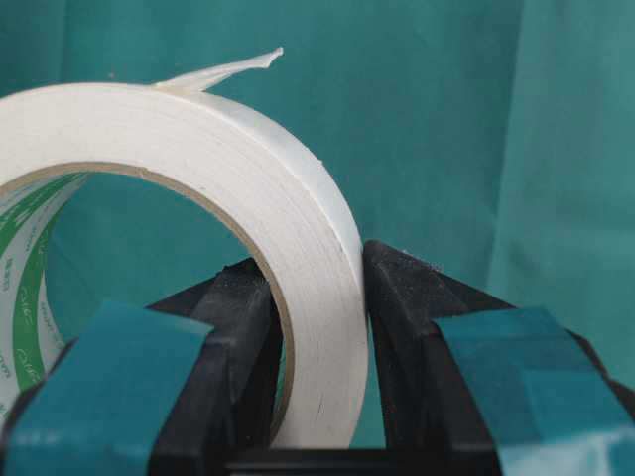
In this image, the depth of the spot at (490, 287) is roughly 14 inches.
The camera is separated from the spot at (489, 134) by 14 inches.
The distance from the camera to the spot at (62, 112) is 4 inches.
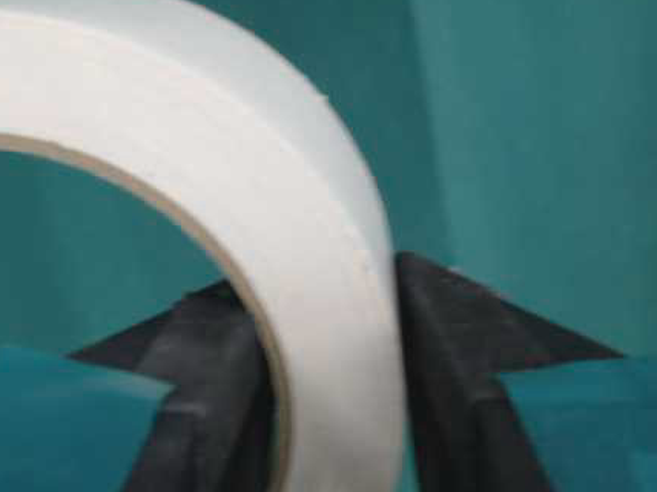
In this image, the depth of the spot at (361, 71) is roughly 12 inches.
The camera is separated from the spot at (31, 239) by 12 inches.
The distance from the camera to the spot at (26, 439) is 3 inches.
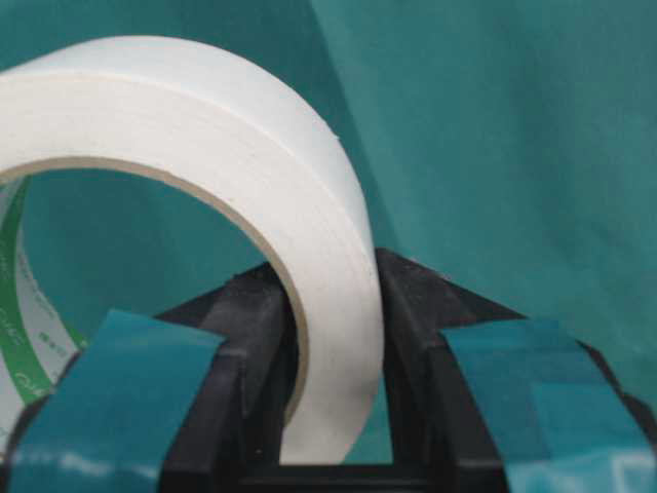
In this image, the depth of the spot at (378, 96) is roughly 11 inches.
The camera is separated from the spot at (264, 215) by 5 inches.
The distance from the camera to the spot at (576, 276) is 12 inches.
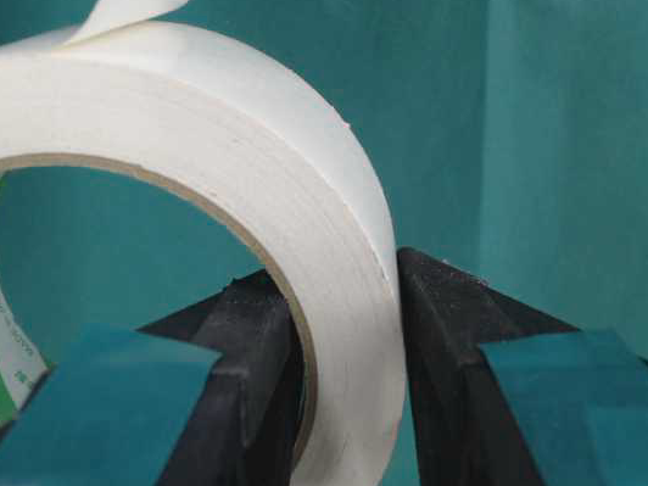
In this image, the depth of the spot at (575, 57) is roughly 12 inches.
The camera is separated from the spot at (15, 236) by 12 inches.
The distance from the camera to the spot at (605, 300) is 12 inches.
